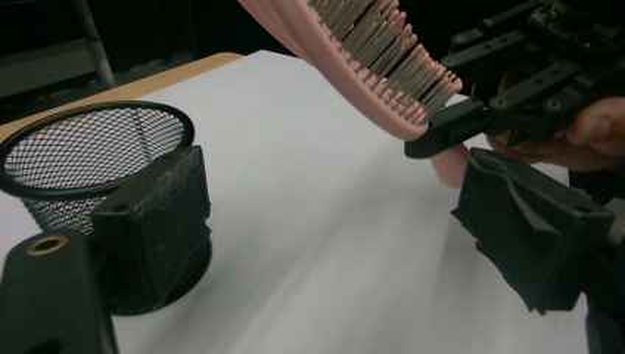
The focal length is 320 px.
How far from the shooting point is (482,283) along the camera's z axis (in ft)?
0.731

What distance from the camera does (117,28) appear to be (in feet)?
6.414

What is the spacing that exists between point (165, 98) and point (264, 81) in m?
0.144

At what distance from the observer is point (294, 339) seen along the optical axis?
185 millimetres

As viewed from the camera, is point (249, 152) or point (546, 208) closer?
point (546, 208)

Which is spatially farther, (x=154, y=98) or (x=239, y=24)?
(x=239, y=24)

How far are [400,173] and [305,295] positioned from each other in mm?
168

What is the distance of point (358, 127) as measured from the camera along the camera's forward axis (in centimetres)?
39.3

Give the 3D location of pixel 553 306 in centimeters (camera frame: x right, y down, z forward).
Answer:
(5.3, 2.8, 7.0)

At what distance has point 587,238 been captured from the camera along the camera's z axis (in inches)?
2.47

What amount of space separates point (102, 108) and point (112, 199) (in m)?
0.150

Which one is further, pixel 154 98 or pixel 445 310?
pixel 154 98

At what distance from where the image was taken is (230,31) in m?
1.346

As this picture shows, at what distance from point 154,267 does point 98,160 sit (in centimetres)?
16.2

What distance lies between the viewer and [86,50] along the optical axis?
1.530m

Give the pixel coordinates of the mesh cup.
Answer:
[89, 167]

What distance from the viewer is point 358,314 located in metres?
0.199

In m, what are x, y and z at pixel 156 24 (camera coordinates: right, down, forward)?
(-1.044, -1.026, 2.132)
